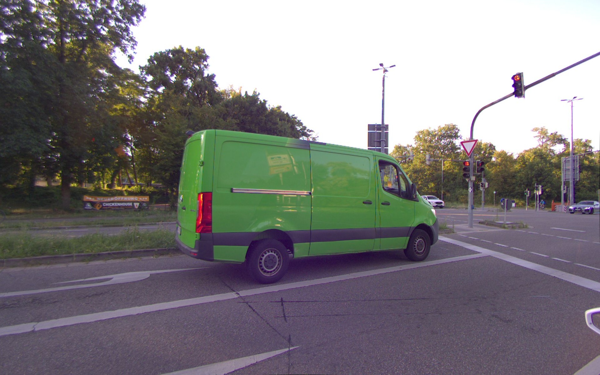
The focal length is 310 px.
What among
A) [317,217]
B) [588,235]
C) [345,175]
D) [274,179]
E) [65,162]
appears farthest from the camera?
[65,162]

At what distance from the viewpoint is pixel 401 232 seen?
6.53 m

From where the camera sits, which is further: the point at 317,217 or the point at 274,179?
the point at 317,217

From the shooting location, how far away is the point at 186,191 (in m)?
4.65

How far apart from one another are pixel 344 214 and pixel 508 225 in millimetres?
12697

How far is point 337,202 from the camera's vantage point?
222 inches

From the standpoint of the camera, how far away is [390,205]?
6346 millimetres

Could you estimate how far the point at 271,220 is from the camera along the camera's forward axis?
16.2 ft

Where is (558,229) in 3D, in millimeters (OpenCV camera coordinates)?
(10904, 1627, 13109)

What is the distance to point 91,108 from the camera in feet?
58.2

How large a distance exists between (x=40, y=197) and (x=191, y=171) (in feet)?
108

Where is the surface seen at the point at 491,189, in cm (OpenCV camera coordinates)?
(3418, -1, 5568)

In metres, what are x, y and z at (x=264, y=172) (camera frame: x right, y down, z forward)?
(-0.60, -0.27, 4.94)

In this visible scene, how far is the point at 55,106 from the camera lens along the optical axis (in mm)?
16808

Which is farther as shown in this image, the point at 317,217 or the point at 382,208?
the point at 382,208

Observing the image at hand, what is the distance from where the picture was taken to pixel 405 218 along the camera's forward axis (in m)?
6.61

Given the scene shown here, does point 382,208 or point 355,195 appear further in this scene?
point 382,208

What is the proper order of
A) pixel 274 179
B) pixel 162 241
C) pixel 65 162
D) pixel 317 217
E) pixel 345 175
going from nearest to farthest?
1. pixel 274 179
2. pixel 317 217
3. pixel 345 175
4. pixel 162 241
5. pixel 65 162

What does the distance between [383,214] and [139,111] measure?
4404cm

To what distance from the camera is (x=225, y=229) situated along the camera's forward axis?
14.9 feet

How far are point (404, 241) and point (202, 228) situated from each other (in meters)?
4.30

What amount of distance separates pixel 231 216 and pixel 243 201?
283mm

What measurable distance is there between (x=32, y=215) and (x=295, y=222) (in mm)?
18831
